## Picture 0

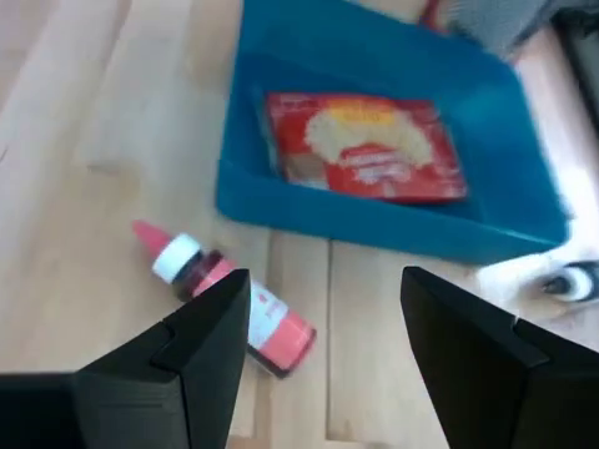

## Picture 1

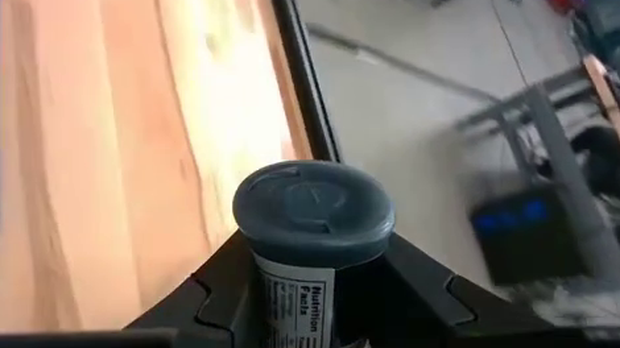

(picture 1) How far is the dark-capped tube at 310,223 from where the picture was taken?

The dark-capped tube at 310,223 lies at roughly 3.2 inches from the camera.

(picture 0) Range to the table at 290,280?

Along the camera's viewing axis, the table at 290,280 is 10.6 inches out.

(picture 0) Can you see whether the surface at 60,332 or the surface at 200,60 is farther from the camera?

Looking at the surface at 60,332 and the surface at 200,60, the one further back is the surface at 200,60.

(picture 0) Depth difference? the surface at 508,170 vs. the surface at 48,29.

Taking the surface at 48,29 as the reference, the surface at 508,170 is farther away by 2.7 inches.

